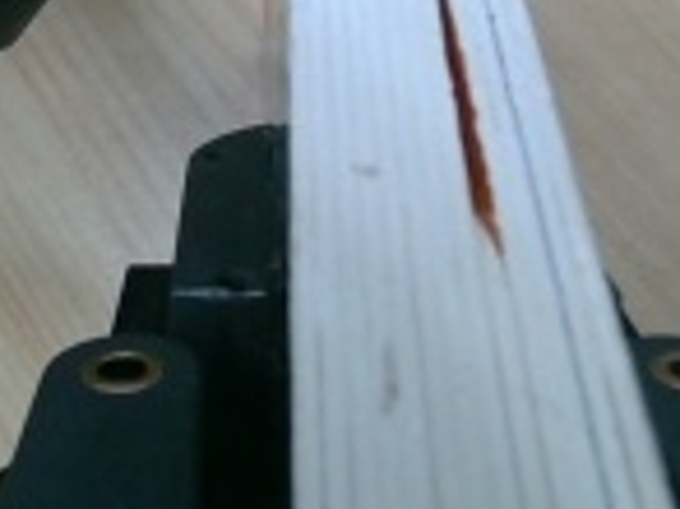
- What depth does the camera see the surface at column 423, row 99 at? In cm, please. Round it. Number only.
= 8
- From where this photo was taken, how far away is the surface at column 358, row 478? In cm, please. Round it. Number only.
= 6
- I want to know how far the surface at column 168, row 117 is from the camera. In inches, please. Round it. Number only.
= 9
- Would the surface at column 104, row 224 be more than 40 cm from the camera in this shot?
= No.
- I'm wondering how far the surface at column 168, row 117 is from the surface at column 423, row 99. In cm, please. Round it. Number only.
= 15
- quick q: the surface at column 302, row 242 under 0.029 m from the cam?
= No.
